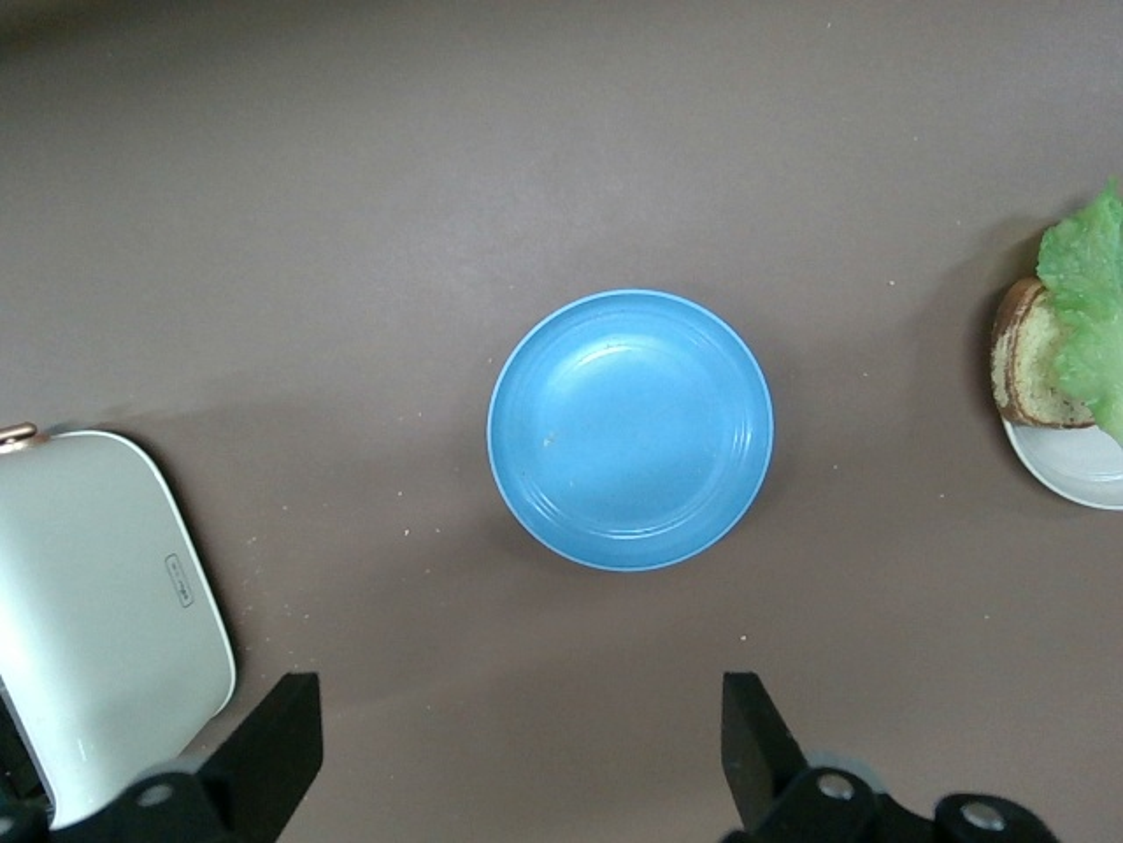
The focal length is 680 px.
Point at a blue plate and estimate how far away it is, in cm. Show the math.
Location: (629, 420)
Edges: (488, 430), (772, 430)
Size in pixels = 772 - 488 = 284 px
Physical size ≈ 19.8 cm
Distance from the camera = focal length × physical size / size in pixels = 680 × 19.8 / 284 = 47.4 cm
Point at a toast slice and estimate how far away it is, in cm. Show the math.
Location: (1027, 334)
Edges: (1006, 294), (1050, 427)
Size in pixels = √((1050 - 1006)² + (427 - 294)²) = 140 px
Physical size ≈ 9.7 cm
Distance from the camera = focal length × physical size / size in pixels = 680 × 9.7 / 140 = 47.1 cm
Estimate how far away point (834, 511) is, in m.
0.509
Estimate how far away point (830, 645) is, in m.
0.527
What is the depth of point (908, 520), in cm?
51.1
